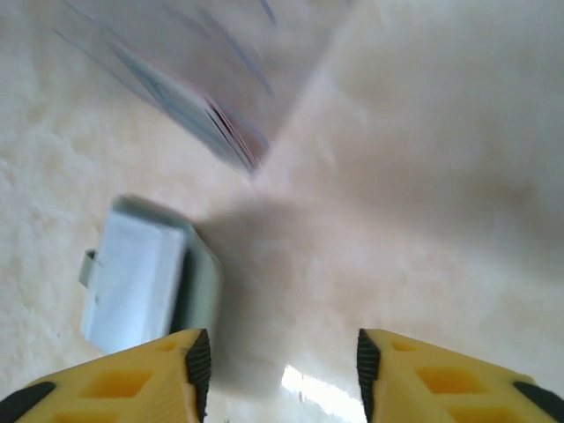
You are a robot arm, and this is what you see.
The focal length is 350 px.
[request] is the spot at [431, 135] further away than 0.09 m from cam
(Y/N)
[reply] Y
